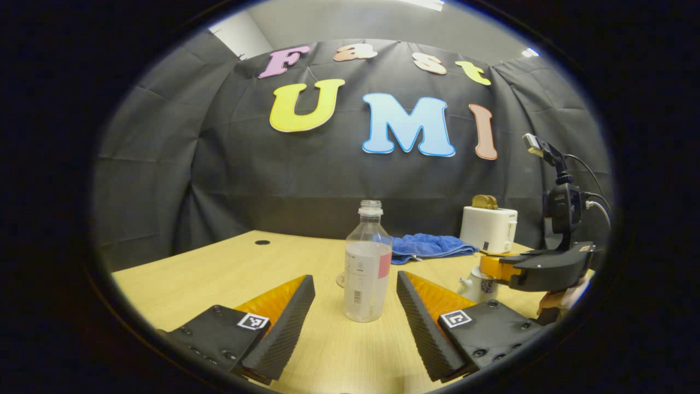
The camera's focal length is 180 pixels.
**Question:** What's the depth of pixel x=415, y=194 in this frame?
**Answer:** Close to 62.3 cm.

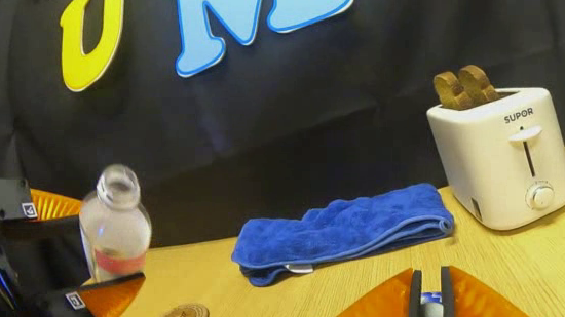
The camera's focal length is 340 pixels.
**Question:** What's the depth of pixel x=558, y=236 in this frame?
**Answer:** Close to 23.8 cm.

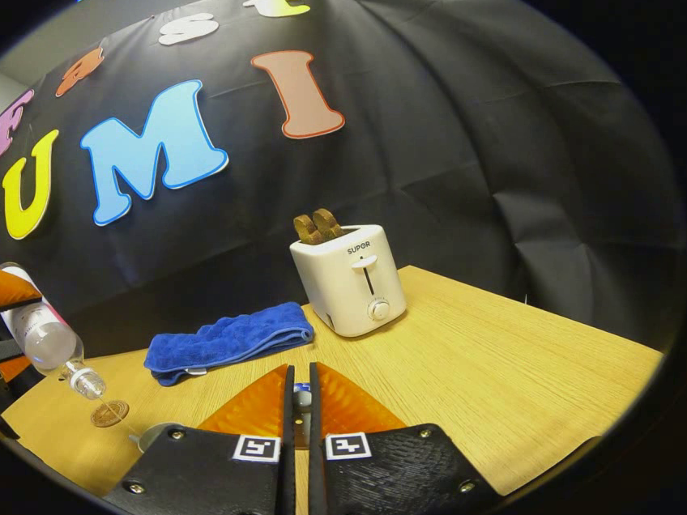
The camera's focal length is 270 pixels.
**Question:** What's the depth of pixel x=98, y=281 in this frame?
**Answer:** Close to 43.5 cm.

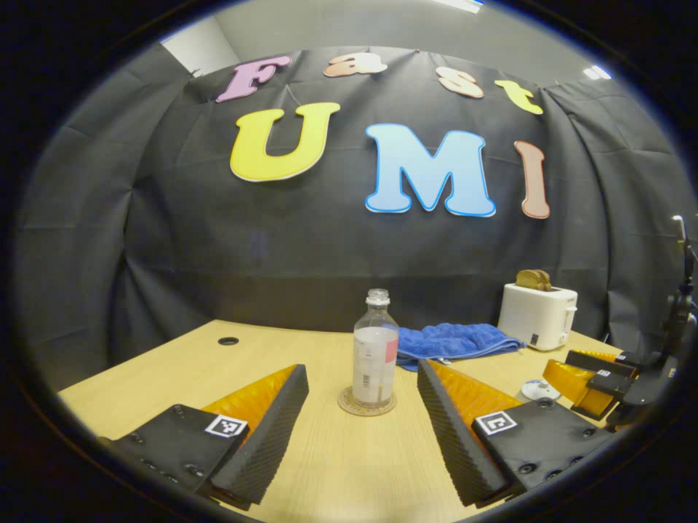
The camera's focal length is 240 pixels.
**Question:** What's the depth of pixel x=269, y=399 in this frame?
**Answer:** Close to 9.3 cm.

